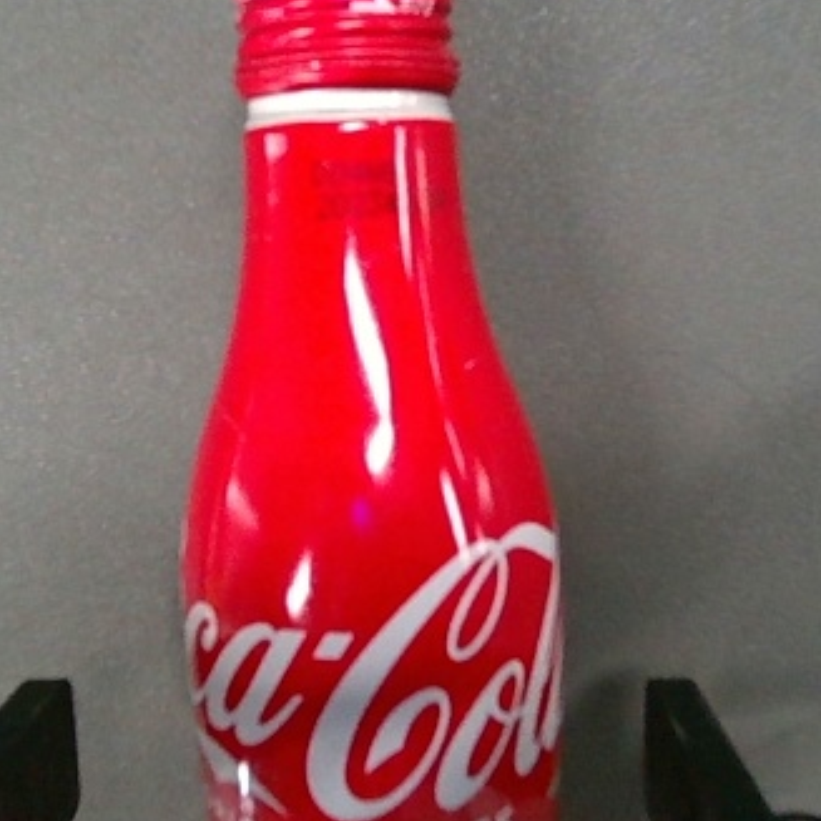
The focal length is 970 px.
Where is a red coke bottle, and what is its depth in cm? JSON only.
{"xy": [377, 515], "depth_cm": 10.7}
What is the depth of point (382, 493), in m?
0.11
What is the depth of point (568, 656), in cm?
16.1
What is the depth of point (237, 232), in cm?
15.3
